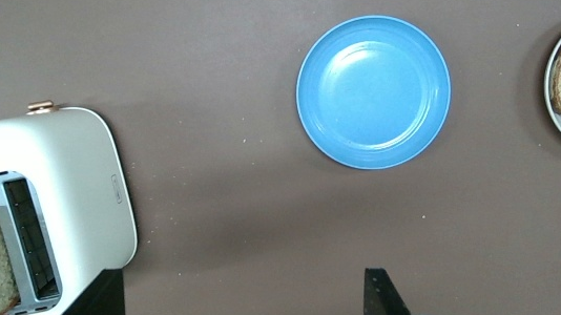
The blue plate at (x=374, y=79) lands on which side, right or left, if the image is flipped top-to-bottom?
right

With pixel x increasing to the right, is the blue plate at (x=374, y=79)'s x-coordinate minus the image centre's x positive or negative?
positive

